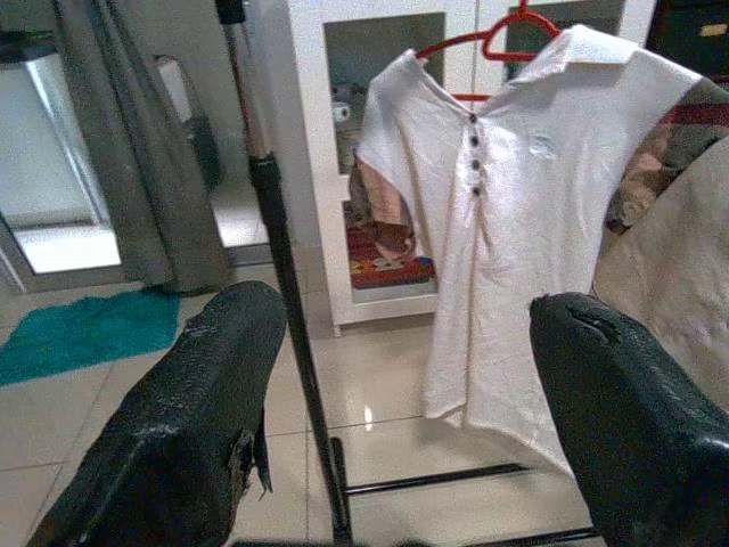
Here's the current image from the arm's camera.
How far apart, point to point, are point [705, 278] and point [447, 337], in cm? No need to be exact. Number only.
29

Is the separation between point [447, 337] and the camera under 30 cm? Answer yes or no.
no

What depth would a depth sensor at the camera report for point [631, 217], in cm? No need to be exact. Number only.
48

